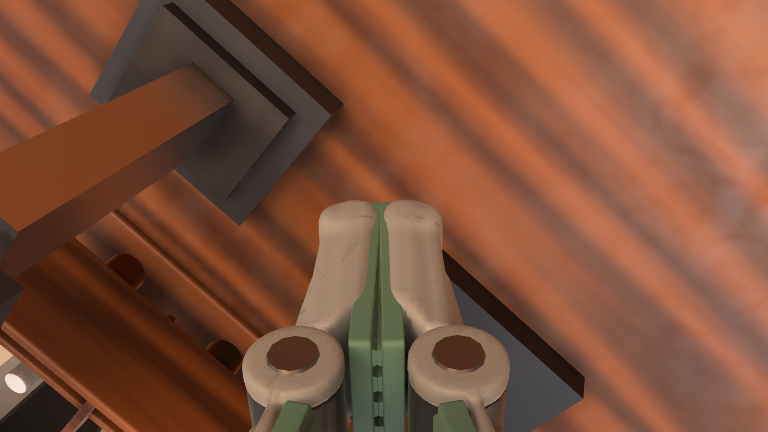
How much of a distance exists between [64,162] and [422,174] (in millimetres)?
210

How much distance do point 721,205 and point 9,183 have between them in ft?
1.17

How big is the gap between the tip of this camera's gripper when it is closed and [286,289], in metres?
0.37

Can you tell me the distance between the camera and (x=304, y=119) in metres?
0.41

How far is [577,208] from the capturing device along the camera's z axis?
0.41 metres

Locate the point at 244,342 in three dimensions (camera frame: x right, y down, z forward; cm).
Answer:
(-10.8, 9.8, 52.6)

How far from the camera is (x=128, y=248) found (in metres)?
0.52

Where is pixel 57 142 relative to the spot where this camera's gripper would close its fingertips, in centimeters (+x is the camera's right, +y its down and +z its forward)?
(-14.2, -4.6, 16.2)

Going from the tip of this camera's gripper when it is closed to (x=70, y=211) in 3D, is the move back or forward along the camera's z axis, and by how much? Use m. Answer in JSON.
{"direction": "forward", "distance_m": 0.160}

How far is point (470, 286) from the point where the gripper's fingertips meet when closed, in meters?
0.31

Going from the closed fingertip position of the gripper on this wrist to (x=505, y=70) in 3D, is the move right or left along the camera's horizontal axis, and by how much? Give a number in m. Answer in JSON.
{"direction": "right", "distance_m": 0.069}

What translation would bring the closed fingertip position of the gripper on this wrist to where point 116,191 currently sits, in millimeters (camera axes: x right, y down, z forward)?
(-131, -26, 200)

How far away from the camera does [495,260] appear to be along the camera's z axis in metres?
0.44

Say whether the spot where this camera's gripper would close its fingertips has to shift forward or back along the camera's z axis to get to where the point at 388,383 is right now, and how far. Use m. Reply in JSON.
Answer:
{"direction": "back", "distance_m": 0.028}

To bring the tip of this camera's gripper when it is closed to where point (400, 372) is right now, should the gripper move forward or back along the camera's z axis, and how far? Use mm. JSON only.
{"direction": "back", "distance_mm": 29}

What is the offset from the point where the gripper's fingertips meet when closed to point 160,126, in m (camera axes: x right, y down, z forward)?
(-0.113, -0.060, 0.212)

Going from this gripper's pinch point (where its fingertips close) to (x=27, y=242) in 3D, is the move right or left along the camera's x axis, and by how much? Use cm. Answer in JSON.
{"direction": "left", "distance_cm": 14.5}

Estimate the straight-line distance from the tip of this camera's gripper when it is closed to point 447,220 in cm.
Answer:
30.4

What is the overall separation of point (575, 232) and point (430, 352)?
0.33 m

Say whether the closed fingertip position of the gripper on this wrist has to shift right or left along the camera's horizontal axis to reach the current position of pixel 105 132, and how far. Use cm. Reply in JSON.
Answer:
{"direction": "left", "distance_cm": 13.0}
